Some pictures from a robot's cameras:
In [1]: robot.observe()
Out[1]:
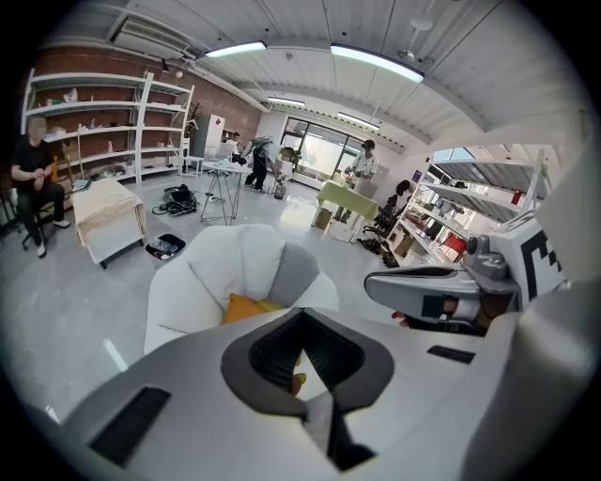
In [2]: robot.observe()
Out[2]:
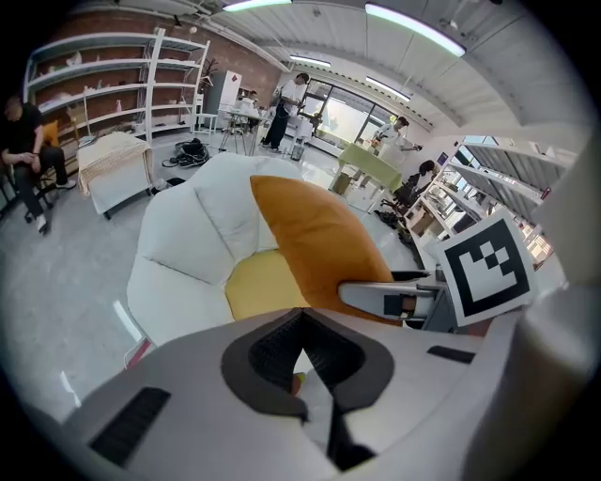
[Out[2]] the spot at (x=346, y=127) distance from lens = 4.40 m
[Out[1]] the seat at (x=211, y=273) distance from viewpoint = 0.49 m
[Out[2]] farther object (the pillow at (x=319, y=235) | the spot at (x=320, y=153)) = the spot at (x=320, y=153)
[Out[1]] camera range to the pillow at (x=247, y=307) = 0.52 m
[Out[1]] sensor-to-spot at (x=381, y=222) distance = 2.72 m
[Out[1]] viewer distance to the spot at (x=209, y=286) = 0.49 m
